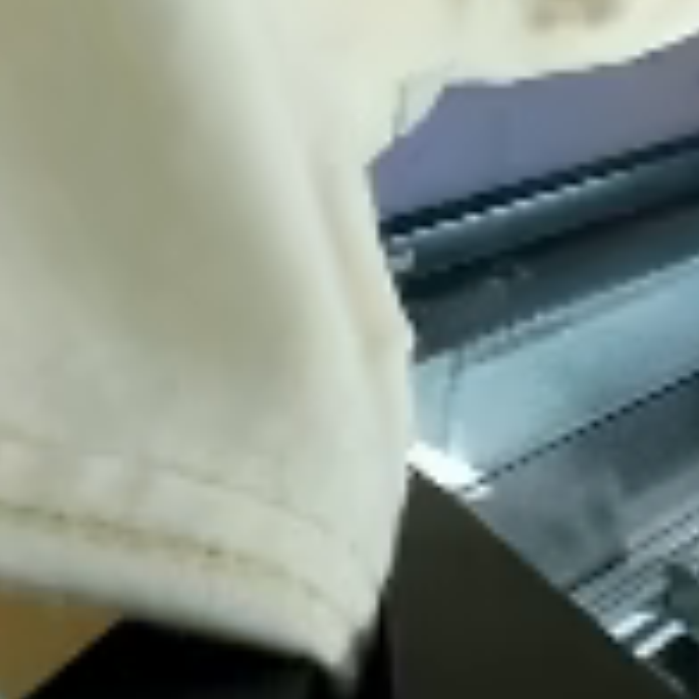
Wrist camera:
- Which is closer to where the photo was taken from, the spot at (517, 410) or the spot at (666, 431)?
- the spot at (517, 410)
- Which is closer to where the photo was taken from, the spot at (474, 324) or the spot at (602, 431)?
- the spot at (474, 324)
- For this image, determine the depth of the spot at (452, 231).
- roughly 432 mm
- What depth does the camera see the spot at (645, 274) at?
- roughly 483 mm
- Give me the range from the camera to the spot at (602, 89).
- roughly 469 mm
